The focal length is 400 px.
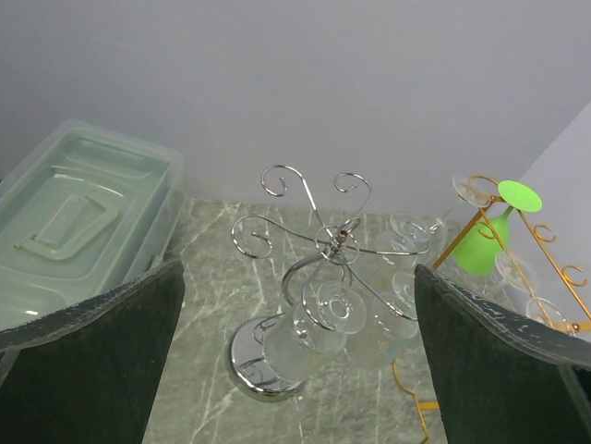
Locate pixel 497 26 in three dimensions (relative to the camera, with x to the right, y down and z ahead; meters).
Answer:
(0.370, -0.358, 0.710)

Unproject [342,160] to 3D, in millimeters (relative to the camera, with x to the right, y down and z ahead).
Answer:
(106, -138, 895)

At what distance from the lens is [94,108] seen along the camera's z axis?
2.357 feet

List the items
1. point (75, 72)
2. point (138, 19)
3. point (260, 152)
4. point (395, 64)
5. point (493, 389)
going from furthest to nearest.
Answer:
point (260, 152) → point (395, 64) → point (75, 72) → point (138, 19) → point (493, 389)

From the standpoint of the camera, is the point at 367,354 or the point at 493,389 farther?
the point at 367,354

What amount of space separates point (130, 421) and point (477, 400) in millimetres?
90

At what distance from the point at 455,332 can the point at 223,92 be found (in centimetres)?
70.4

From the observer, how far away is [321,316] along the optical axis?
1.223ft

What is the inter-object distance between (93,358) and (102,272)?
0.431m

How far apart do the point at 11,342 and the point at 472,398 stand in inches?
3.90

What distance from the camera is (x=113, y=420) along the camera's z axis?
10.0cm

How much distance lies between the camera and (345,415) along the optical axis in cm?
66.1

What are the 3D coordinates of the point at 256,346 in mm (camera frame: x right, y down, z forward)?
(-66, 213, 685)

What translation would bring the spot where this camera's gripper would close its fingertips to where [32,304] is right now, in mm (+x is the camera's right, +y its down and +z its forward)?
(-280, 70, 284)

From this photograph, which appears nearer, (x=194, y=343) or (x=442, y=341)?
(x=442, y=341)

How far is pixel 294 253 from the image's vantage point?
0.872 meters

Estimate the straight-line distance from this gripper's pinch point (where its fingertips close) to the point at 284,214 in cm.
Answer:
79.8

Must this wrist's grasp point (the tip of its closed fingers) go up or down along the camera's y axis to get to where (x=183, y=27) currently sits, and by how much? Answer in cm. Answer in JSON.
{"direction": "up", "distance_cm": 32.7}

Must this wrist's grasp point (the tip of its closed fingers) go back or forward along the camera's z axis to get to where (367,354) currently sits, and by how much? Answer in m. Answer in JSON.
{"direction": "forward", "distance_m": 0.304}

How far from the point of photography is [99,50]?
646 millimetres

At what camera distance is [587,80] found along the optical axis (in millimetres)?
828

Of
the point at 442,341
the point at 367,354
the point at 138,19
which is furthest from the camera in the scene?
the point at 138,19

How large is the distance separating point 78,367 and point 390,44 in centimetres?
74.8

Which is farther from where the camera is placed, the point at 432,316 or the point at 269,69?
the point at 269,69

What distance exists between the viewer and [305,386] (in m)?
0.676

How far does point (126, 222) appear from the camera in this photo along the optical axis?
21.21 inches

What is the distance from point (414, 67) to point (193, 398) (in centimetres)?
69.6
